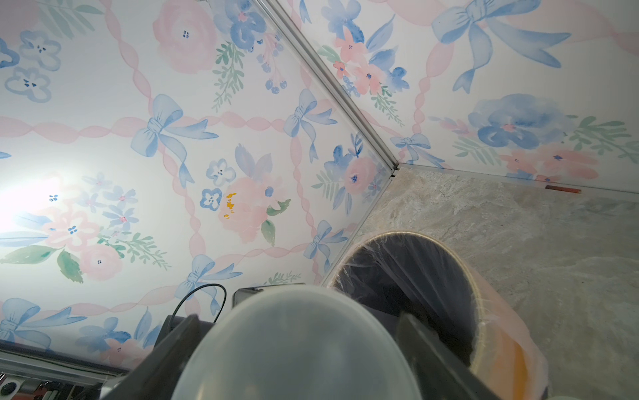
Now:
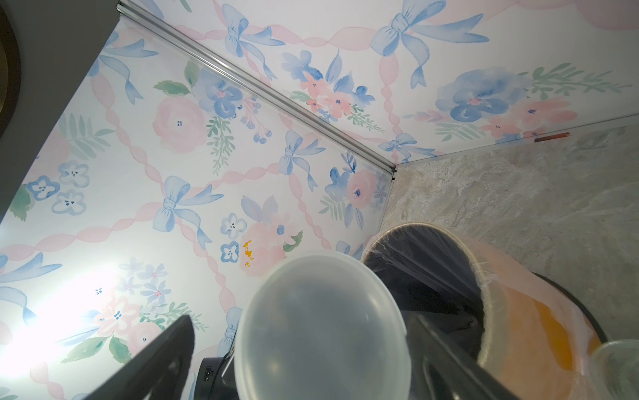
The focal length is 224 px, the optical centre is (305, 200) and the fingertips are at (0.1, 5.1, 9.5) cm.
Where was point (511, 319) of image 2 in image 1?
[496, 361]
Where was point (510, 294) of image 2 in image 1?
[502, 338]
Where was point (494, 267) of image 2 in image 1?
[494, 307]
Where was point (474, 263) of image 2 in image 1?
[477, 298]
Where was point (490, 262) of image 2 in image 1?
[491, 301]
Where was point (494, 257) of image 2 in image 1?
[492, 295]
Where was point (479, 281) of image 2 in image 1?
[478, 317]
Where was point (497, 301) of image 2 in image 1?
[491, 342]
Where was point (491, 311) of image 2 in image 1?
[483, 350]
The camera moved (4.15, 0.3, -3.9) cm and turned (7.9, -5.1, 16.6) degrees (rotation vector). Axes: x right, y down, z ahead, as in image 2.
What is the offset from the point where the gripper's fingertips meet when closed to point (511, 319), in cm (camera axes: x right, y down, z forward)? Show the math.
Same point in image 1: (496, 361)
Lens distortion: small
Corrected for the turn = (496, 361) rotated by (-7.9, 5.1, -16.6) degrees = (610, 352)
Shift in x = 610 - 511 = 99 px
Pixels from centre = 610 - 305 = 305 px
Depth = (focal length * move right - pixels from centre * move ahead) / shift = (224 * 4.15 - 305 * (-3.9)) / 99 = (929.6 - (-1189.5)) / 99 = 2119.1 / 99 = 21.4 cm
Right of the camera ≈ 19.8 cm
Down from the camera ≈ 10.6 cm
From the fingertips = (right, down, depth) - fingertips = (19.8, 10.6, 21.4) - (0.1, 5.1, 9.5) = (19.7, 5.5, 11.9) cm
Between the fingers? no
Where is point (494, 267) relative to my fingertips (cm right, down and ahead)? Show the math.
Same point in image 1: (494, 307)
Lens distortion: small
Corrected for the turn = (494, 307) rotated by (-7.9, 5.1, -16.6) degrees = (578, 286)
Shift in x = 578 - 494 = 84 px
Pixels from centre = 578 - 305 = 273 px
Depth = (focal length * move right - pixels from centre * move ahead) / shift = (224 * 4.15 - 273 * (-3.9)) / 84 = (929.6 - (-1064.7)) / 84 = 1994.3 / 84 = 23.7 cm
Right of the camera ≈ 20.1 cm
Down from the camera ≈ 6.6 cm
From the fingertips = (right, down, depth) - fingertips = (20.1, 6.6, 23.7) - (0.1, 5.1, 9.5) = (20.0, 1.5, 14.2) cm
Between the fingers? no
